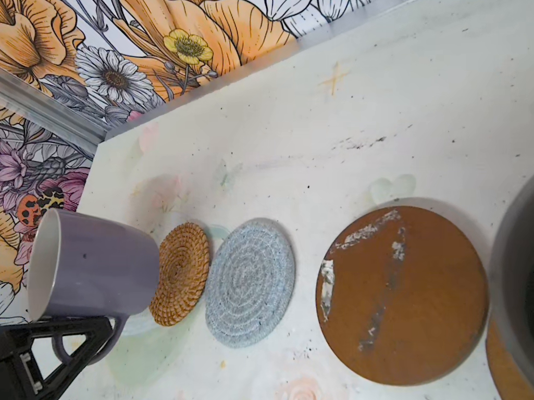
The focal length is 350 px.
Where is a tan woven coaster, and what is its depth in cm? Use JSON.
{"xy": [181, 273], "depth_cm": 38.2}
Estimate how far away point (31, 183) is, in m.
0.652
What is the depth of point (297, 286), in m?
0.287
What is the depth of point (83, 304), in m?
0.284
